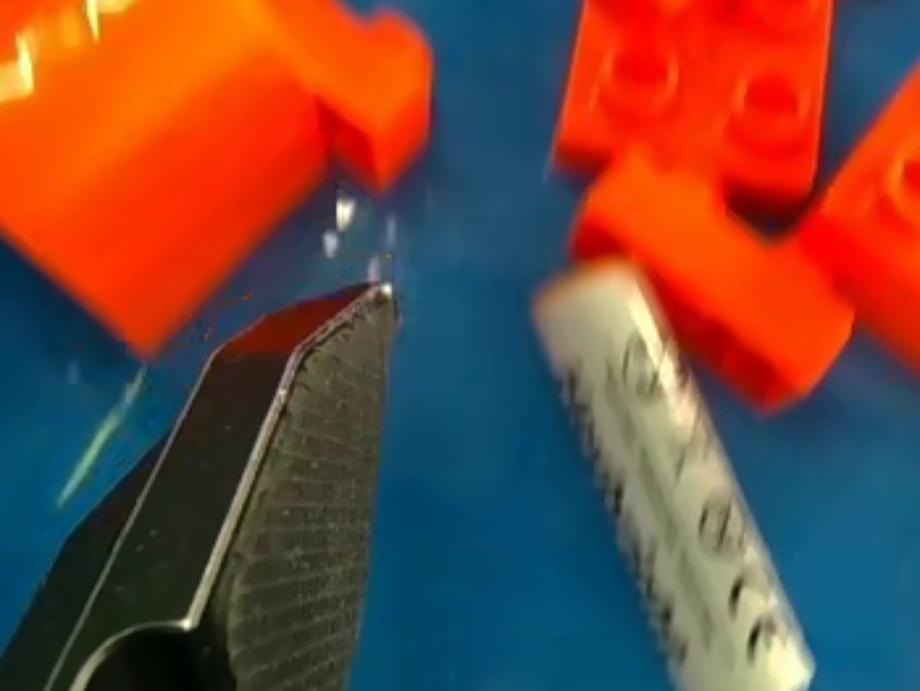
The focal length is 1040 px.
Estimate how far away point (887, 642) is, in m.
0.12
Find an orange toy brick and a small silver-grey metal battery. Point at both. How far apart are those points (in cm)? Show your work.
Orange toy brick: at (718, 282), depth ≈ 11.6 cm
Small silver-grey metal battery: at (666, 497), depth ≈ 10.8 cm
Offset across the image ≈ 2.3 cm
Depth offset = 11.6 − 10.8 = 0.8 cm
Straight-line distance = √(offset across the image² + depth offset²) = √(2.3² + 0.8²) = 2.4 cm
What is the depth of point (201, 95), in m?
0.10
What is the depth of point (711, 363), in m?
0.12
